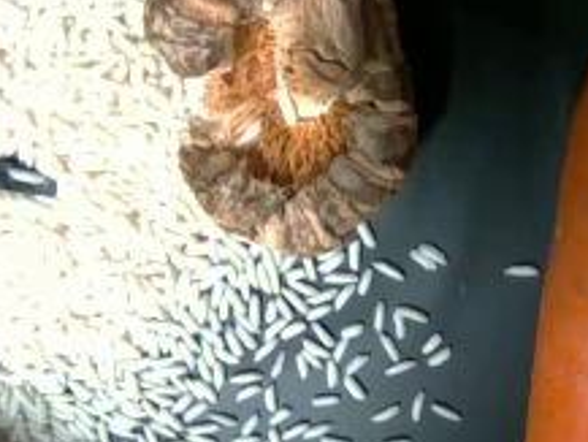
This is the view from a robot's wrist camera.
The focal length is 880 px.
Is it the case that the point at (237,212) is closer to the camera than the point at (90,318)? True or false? True.
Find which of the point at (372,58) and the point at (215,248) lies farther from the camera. The point at (215,248), it's more distant.
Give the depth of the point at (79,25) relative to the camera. Close to 17.8 cm.
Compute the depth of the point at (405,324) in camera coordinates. Depth: 18.0 cm.
